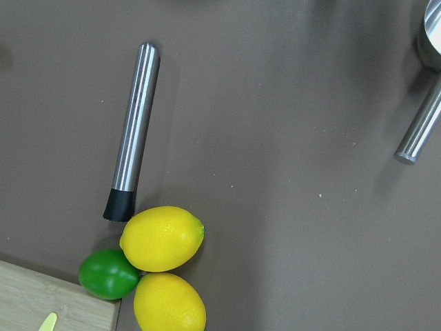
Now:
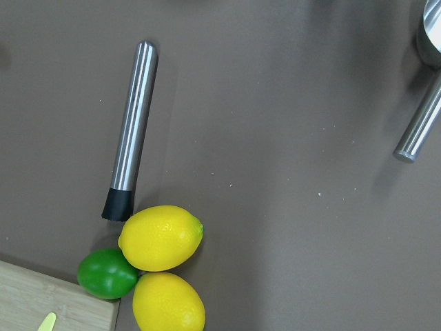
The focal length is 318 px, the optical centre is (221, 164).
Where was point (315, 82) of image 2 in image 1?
[316, 84]
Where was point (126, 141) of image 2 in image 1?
[128, 142]
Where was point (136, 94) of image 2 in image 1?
[138, 95]
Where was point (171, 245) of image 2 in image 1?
[172, 246]
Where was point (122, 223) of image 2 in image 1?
[124, 223]
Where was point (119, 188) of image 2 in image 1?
[120, 189]
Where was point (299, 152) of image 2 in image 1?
[300, 154]
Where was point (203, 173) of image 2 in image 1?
[204, 174]
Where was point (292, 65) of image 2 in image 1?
[293, 67]
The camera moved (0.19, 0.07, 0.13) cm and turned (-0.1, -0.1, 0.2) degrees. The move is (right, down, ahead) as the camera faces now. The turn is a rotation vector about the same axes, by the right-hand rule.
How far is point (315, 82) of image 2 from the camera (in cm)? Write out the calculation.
In image 1: (316, 84)
Lens distortion: small
Corrected for the turn = (316, 84) rotated by (0.1, 0.1, -0.2) degrees = (316, 83)
Shift in x = 316 - 315 = 1 px, too small to triangulate
Estimated depth ≈ 34.6 cm
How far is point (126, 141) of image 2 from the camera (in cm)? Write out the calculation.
In image 1: (128, 142)
Lens distortion: small
Corrected for the turn = (128, 142) rotated by (0.1, 0.1, -0.2) degrees = (129, 142)
Shift in x = 129 - 126 = 3 px, too small to triangulate
Estimated depth ≈ 36.3 cm
